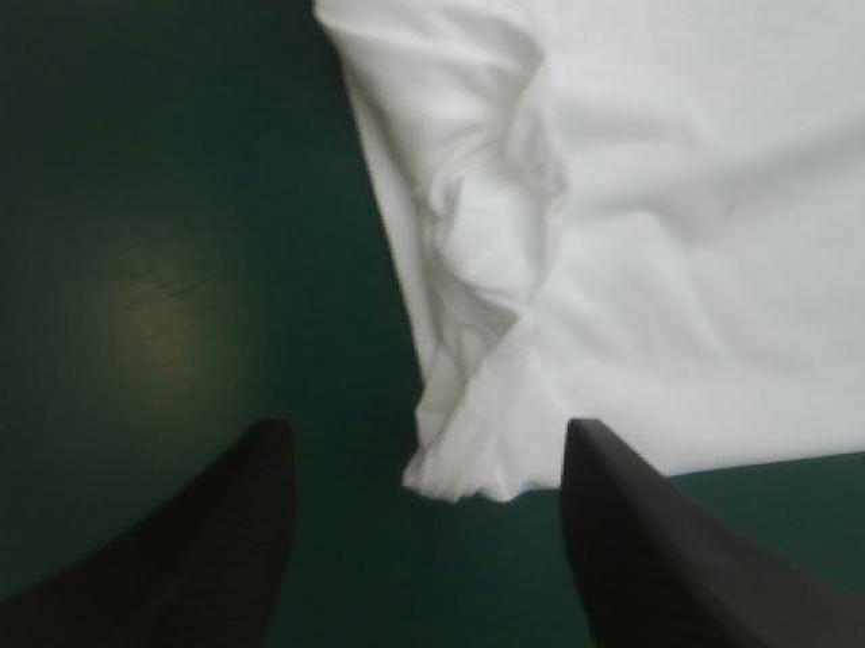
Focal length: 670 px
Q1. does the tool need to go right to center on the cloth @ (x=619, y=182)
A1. Yes.

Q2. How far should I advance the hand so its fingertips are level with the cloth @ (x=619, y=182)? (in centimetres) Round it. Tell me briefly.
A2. The cloth @ (x=619, y=182): 13 cm.

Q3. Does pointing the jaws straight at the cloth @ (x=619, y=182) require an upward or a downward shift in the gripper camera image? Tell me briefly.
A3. Up, as the camera sees it.

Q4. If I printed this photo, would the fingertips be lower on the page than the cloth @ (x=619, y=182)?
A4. Yes.

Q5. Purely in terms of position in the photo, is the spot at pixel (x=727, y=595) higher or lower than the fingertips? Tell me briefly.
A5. The spot at pixel (x=727, y=595) is lower in the photo.

